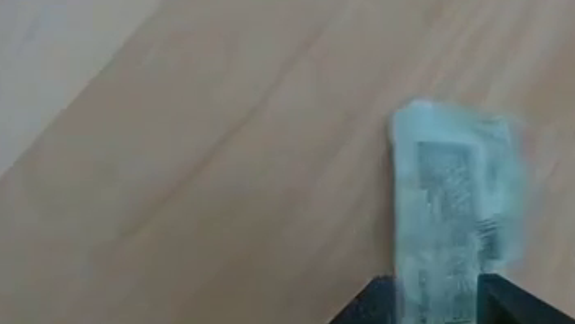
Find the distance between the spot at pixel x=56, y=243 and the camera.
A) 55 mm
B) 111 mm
B

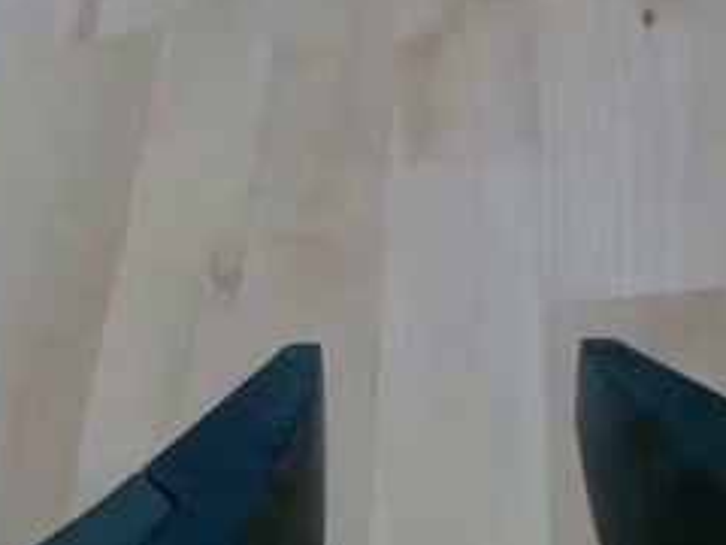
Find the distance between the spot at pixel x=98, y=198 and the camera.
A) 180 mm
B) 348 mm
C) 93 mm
B

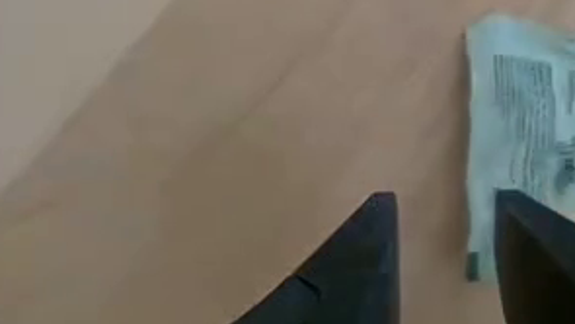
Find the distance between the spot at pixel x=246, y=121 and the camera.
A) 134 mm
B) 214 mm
A

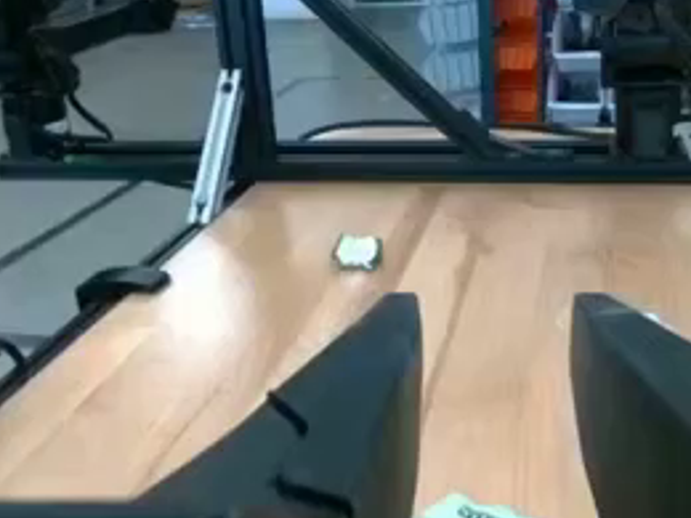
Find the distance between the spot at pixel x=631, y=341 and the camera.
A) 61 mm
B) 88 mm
B

